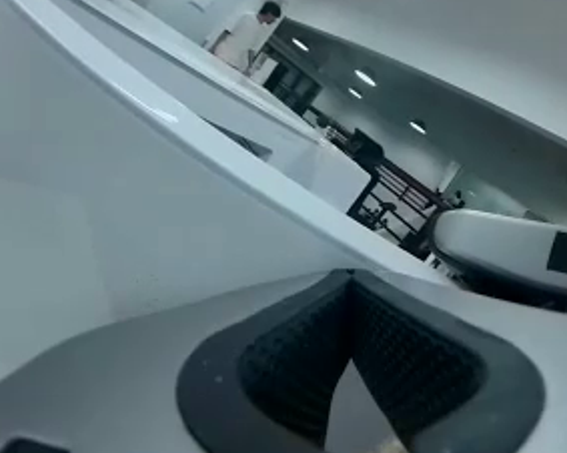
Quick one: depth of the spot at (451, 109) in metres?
4.05 metres.
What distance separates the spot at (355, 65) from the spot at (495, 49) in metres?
2.91 metres.
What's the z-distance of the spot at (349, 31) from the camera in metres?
3.68 metres.
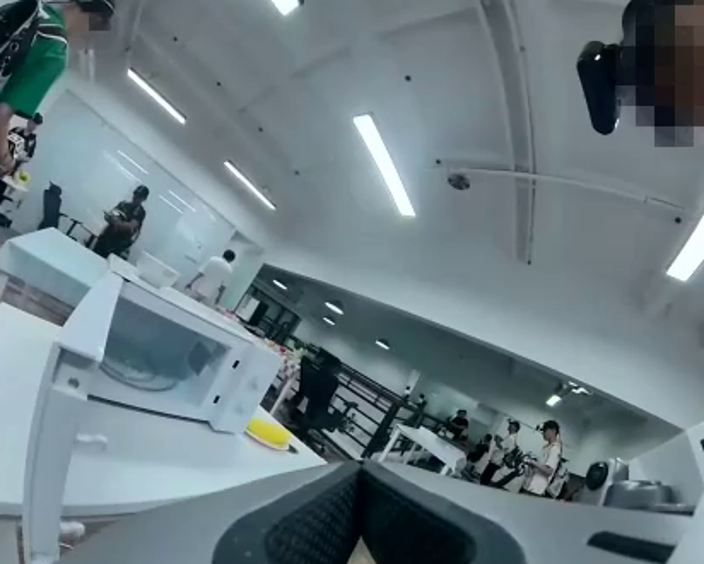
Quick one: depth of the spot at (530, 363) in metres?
2.61 metres.
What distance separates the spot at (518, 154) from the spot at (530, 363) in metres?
2.30 metres.
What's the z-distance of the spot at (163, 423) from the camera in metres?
0.44 metres.
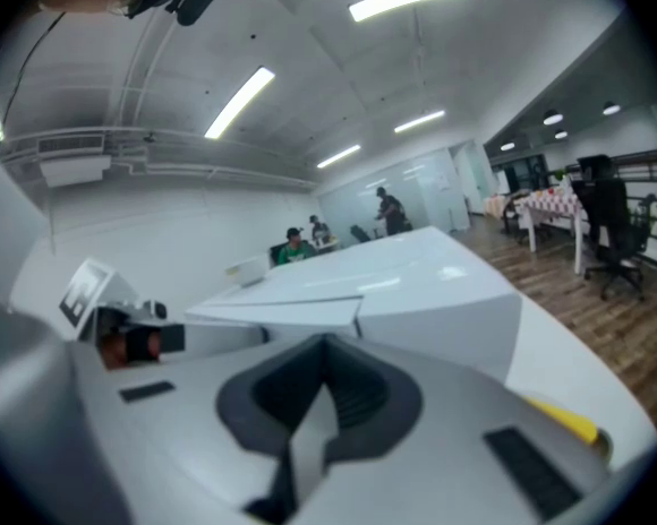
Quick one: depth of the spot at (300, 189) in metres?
5.16 metres.
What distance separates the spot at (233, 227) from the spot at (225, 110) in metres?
2.22 metres.
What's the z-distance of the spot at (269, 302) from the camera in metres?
0.18 metres.
